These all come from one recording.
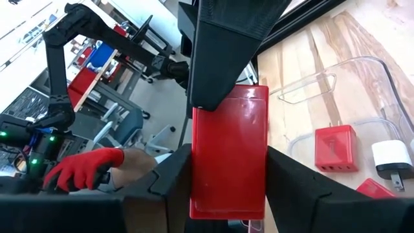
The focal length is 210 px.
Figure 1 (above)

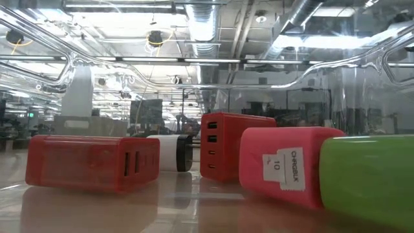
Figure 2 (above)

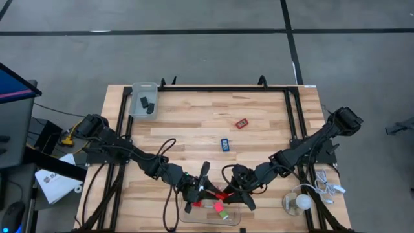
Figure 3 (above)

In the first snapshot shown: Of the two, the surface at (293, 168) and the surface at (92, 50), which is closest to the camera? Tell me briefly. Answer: The surface at (293, 168).
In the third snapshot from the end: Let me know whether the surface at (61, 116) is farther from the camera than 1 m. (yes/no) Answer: no
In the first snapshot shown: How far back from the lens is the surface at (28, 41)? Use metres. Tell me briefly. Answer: 3.4 m, roughly.
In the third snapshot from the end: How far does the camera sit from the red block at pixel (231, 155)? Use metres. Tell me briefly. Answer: Close to 0.1 m.
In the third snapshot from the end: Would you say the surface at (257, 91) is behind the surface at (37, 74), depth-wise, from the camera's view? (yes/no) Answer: no
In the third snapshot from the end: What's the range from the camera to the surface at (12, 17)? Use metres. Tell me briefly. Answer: The depth is 3.3 m.
